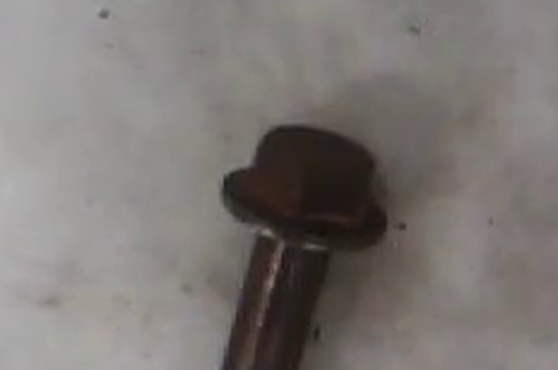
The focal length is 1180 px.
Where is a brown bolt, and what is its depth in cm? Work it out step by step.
Location: (304, 191)
Edges: (301, 357), (304, 127)
Size in the image = √((304 - 301)² + (357 - 127)²) = 230 px
Physical size ≈ 2.9 cm
Distance from the camera = focal length · physical size / size in the image = 1180 · 2.9 / 230 = 14.9 cm
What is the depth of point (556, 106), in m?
0.143
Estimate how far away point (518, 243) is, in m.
0.146
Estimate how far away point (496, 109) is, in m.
0.145
